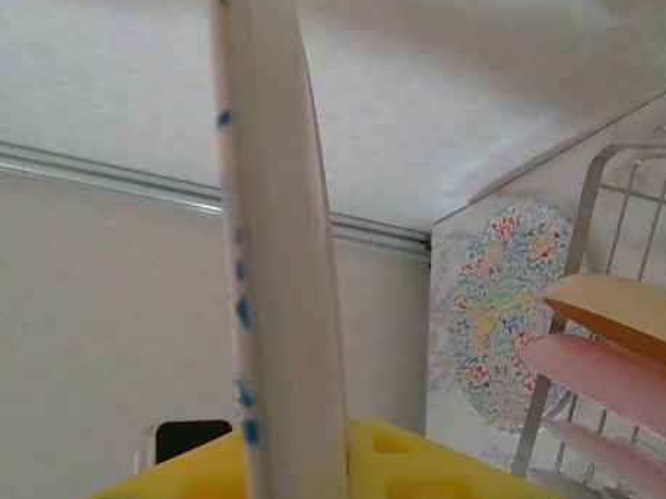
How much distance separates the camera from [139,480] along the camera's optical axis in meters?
0.070

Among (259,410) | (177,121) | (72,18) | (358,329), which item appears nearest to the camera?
(259,410)

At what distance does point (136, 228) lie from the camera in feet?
2.728

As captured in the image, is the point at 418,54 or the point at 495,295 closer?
the point at 418,54

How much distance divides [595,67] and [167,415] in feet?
2.150

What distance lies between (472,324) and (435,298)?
136 millimetres

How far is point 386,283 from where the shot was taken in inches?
37.44

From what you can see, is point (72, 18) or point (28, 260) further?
point (28, 260)

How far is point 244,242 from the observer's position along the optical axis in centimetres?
5.6

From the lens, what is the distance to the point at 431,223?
932mm

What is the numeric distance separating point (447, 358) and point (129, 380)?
1.420ft

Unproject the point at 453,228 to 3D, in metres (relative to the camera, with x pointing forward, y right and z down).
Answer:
(0.850, 0.177, -0.032)

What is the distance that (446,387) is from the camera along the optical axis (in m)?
0.794

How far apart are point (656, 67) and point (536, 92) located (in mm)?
100

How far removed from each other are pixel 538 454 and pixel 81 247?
0.632 meters

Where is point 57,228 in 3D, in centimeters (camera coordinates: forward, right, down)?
(79.1, -38.3, -3.0)

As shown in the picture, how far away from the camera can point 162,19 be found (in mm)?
465

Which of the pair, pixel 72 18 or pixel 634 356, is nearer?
pixel 634 356

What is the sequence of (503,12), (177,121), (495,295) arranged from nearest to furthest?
(503,12), (177,121), (495,295)

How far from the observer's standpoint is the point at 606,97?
536mm

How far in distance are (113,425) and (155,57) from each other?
0.483m

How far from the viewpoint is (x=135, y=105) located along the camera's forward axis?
0.618 metres

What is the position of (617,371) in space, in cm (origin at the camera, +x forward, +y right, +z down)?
(27.5, 13.5, 5.8)
